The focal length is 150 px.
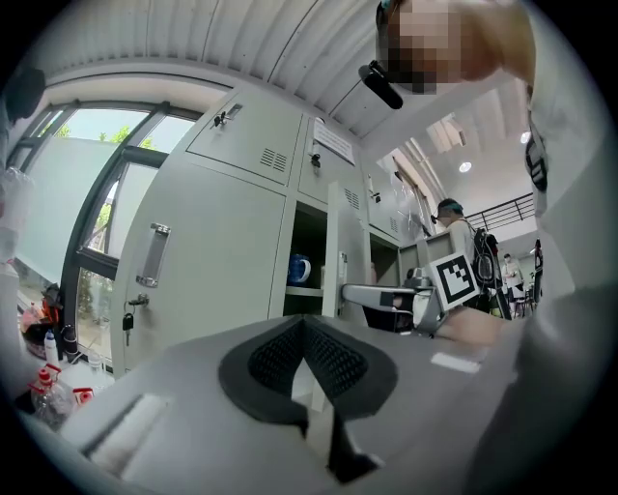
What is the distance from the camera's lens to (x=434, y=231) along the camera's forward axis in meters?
4.447

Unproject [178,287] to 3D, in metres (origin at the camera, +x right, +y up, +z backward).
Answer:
(-0.212, -0.070, -0.190)

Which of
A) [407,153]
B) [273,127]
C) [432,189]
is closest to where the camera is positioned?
[273,127]

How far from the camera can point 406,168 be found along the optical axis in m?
4.033

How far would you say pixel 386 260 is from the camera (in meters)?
0.676

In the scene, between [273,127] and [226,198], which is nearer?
[226,198]

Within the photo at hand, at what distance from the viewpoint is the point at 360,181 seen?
0.552 m

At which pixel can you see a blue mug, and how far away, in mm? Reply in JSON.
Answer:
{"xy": [297, 269], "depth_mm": 391}

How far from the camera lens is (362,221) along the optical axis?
484mm

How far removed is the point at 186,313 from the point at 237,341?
216mm

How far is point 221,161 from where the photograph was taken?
0.276m

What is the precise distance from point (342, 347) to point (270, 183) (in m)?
0.350

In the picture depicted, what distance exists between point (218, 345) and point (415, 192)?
21.102 ft

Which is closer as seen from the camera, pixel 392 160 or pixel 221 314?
pixel 221 314

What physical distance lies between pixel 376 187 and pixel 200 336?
784mm

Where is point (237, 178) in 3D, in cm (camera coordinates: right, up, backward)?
(-15.3, 14.8, -28.8)

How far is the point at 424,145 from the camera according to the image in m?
3.472

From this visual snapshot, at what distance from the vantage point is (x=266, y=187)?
1.052 ft
